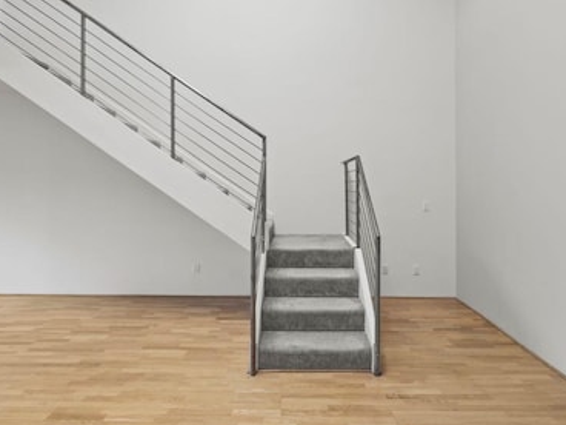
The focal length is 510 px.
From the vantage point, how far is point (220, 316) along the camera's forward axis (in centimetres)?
575

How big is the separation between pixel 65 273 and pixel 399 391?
482cm

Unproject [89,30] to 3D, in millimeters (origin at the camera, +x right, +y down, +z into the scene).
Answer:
(-2520, -2391, 6643)

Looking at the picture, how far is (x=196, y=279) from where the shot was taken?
6716mm

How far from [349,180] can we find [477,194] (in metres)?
1.54

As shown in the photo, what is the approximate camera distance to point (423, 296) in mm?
6630

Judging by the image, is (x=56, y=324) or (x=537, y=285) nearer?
(x=537, y=285)

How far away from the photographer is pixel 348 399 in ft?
11.6

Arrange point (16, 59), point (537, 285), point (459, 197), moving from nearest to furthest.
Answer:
point (537, 285) → point (16, 59) → point (459, 197)

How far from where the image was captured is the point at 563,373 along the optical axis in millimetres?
3868

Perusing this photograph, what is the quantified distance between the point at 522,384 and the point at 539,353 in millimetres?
639

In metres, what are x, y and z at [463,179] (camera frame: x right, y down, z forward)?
(2.23, -0.41, 6.22)

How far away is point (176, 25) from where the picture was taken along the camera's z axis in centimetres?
658

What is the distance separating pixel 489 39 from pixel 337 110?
6.65 feet

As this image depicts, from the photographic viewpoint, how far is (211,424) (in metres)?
3.22

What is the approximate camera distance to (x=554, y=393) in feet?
11.8

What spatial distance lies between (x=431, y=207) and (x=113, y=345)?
4.10 m

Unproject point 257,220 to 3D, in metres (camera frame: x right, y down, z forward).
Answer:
(-0.21, 0.07, 4.40)

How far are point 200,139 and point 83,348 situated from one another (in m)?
2.93

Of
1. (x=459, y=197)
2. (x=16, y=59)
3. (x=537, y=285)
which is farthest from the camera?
(x=459, y=197)

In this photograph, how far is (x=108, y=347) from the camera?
15.5 feet

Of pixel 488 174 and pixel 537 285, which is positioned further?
pixel 488 174
